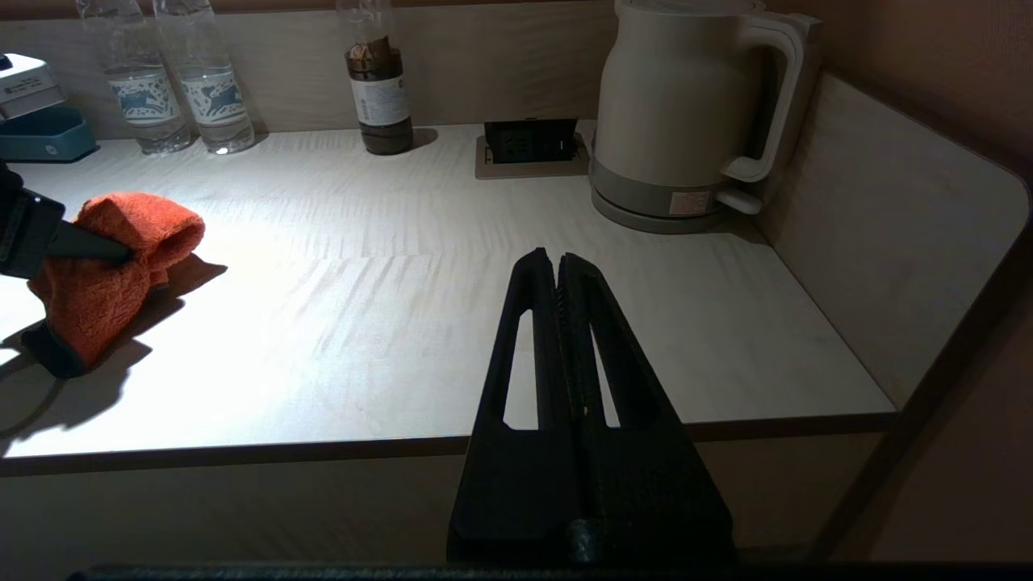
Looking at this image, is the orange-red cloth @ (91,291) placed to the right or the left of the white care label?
left

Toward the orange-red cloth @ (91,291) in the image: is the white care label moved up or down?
down

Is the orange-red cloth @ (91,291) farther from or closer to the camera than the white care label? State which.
closer

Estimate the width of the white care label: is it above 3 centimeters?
yes

